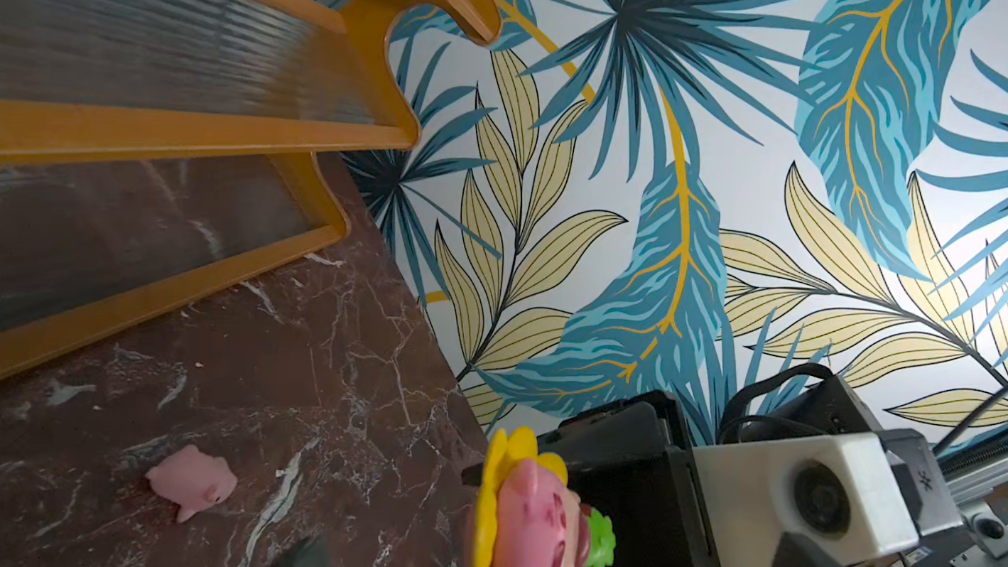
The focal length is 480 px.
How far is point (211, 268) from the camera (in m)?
0.391
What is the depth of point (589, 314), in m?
0.739
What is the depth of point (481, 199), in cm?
74.3
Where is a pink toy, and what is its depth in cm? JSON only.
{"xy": [194, 479], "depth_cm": 30.3}
